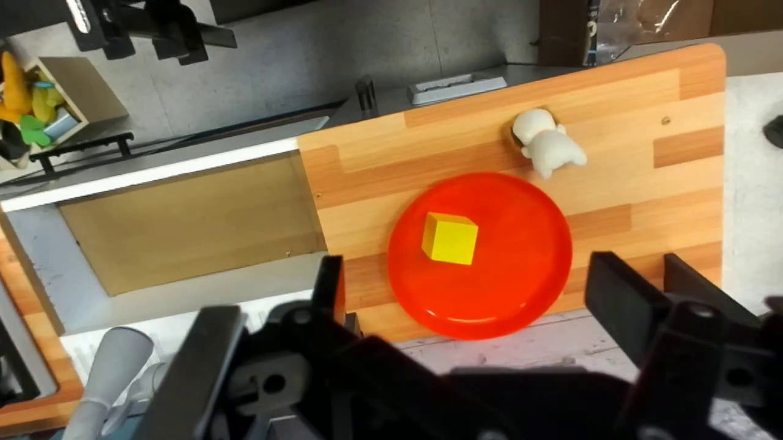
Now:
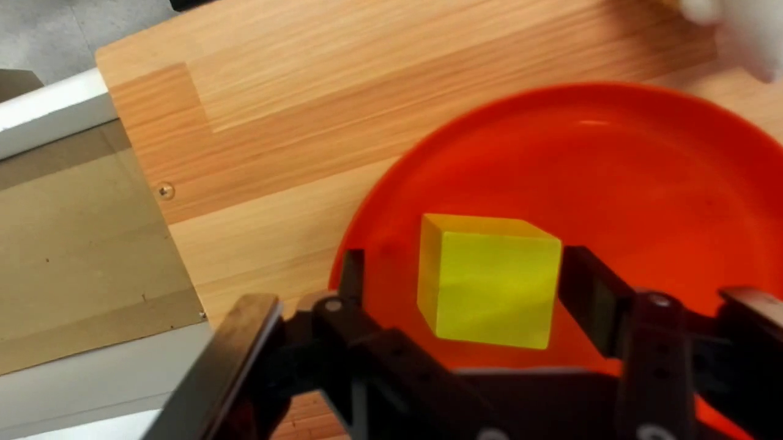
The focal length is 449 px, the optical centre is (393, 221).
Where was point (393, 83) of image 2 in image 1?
[421, 160]
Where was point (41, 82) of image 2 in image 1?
[89, 63]
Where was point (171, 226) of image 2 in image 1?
[318, 210]
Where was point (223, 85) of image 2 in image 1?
[351, 155]
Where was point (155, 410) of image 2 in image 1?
[294, 293]
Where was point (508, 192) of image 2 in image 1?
[462, 206]
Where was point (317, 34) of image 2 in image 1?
[393, 139]
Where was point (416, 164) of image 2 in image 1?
[428, 193]
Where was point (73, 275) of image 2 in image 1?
[219, 227]
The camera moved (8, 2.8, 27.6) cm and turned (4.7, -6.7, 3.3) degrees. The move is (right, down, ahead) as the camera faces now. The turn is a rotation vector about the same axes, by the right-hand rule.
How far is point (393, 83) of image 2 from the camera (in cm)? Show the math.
In image 1: (421, 160)
Lens distortion: small
Corrected for the turn = (421, 160) rotated by (-4.7, 6.7, -3.3) degrees = (471, 194)
Disparity in y = 194 - 83 = 111 px
Pixels from centre = 194 - 221 = -27 px
Depth = (focal length * move down - pixels from centre * move ahead) / disparity = (449 * 2.8 - (-27) * 27.6) / 111 = (1257.2 - (-745.2)) / 111 = 2002.4 / 111 = 18.0 cm
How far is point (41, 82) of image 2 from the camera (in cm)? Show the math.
In image 1: (89, 63)
Lens distortion: small
Corrected for the turn = (89, 63) rotated by (-4.7, 6.7, -3.3) degrees = (159, 127)
Disparity in x = 159 - 41 = 118 px
Pixels from centre = 159 - 393 = -234 px
Depth = (focal length * move right - pixels from centre * move ahead) / disparity = (449 * 8 - (-234) * 27.6) / 118 = (3592 - (-6458.4)) / 118 = 10050.4 / 118 = 85.2 cm
